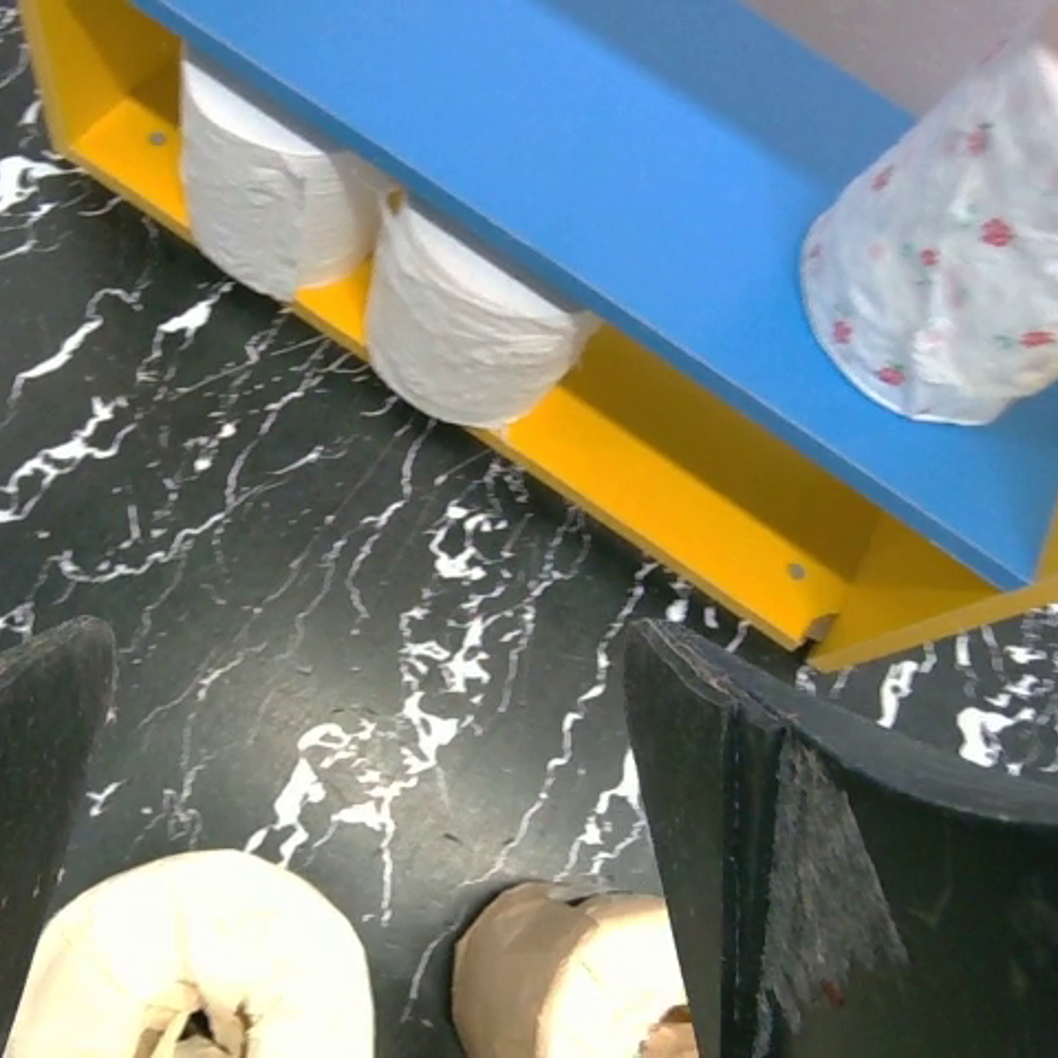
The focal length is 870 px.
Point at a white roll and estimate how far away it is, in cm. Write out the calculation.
Location: (468, 342)
Edge pixels: (373, 281), (550, 389)
Size in the image = sqrt((550 - 373)**2 + (389 - 281)**2) = 207 px
Actual size ~ 10.1 cm
Distance from the camera = focal length * actual size / size in the image = 870 * 10.1 / 207 = 42.4 cm
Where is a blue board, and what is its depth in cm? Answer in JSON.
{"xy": [649, 153], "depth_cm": 36.7}
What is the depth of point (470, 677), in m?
0.424
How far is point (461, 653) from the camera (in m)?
0.427
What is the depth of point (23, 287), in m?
0.447
